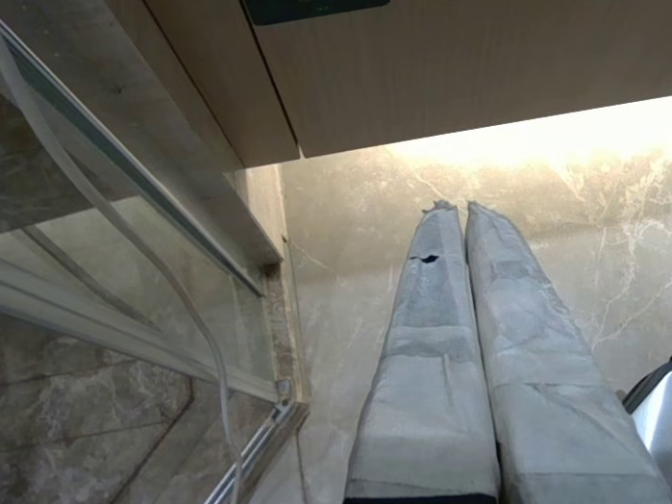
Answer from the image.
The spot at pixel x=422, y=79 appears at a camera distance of 501 millimetres.
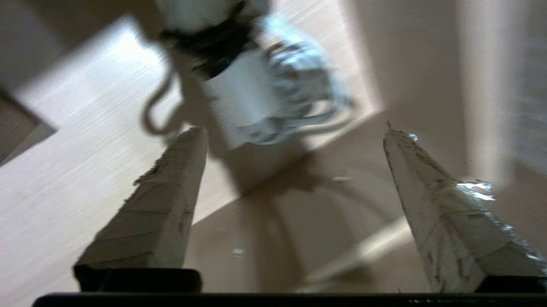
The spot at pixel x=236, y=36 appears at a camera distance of 162 millimetres.
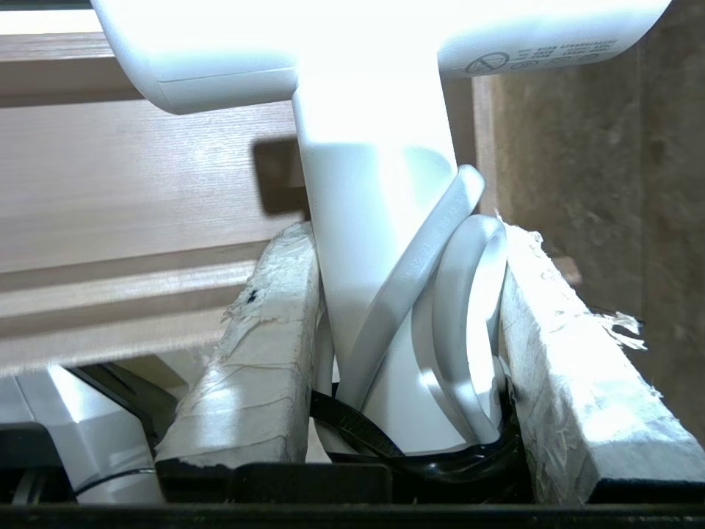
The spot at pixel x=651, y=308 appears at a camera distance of 363 millimetres.
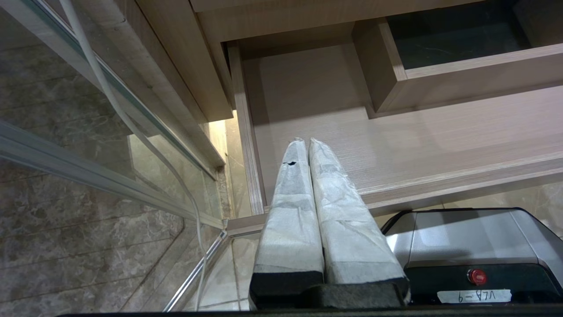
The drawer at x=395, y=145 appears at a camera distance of 521 millimetres.
